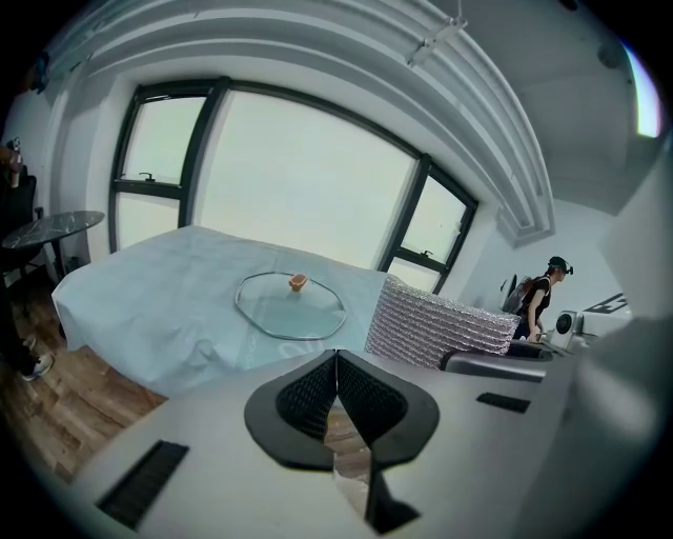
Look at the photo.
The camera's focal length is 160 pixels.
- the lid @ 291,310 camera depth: 15.4 inches.
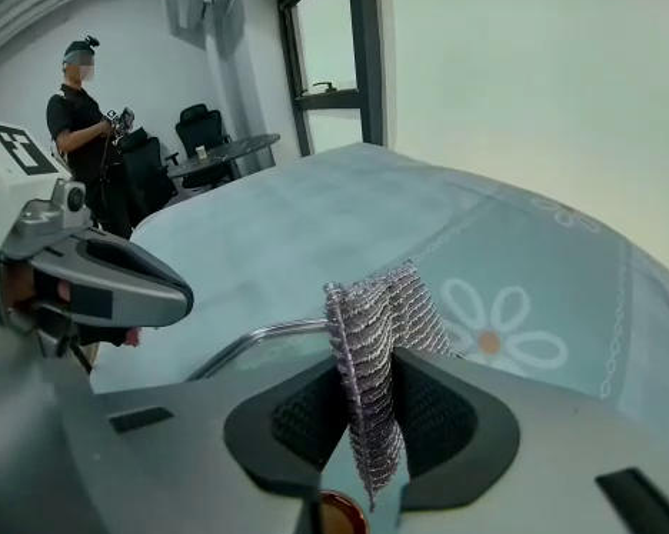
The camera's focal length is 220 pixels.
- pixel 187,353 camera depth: 8.6 inches.
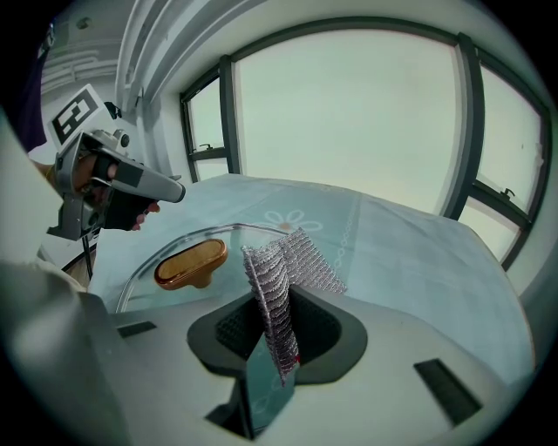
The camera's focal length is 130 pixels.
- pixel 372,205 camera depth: 14.6 inches.
